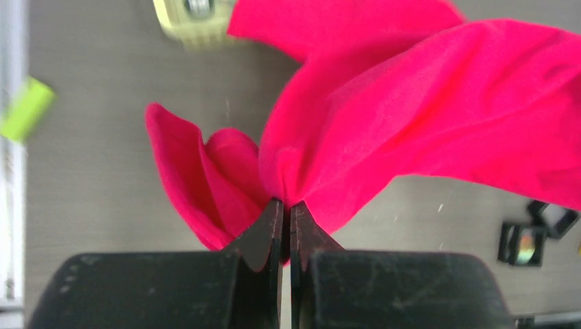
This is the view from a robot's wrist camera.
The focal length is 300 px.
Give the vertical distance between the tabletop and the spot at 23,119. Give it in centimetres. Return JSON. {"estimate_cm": 1.5}
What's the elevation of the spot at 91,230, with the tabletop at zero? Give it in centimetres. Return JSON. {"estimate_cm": 0.0}
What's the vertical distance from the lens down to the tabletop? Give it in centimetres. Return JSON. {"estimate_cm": 42.3}
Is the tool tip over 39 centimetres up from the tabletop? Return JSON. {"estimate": false}
